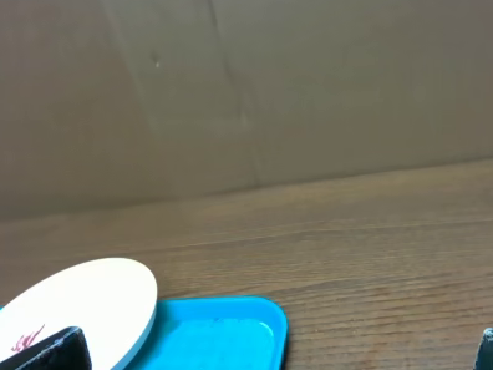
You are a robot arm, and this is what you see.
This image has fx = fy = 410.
| the white plate located at (97, 297) camera range (meters) | 0.433 |
| L/R of the tray located at (207, 360) w.r.t. gripper | left |
| required lateral move for the white plate located at (97, 297) | left |
| in-hand camera vertical offset from the gripper axis to the tray located at (207, 360) (meters) | down by 0.194 |
| the tray located at (207, 360) along-axis offset from the fingertips (meters) | 0.184 |
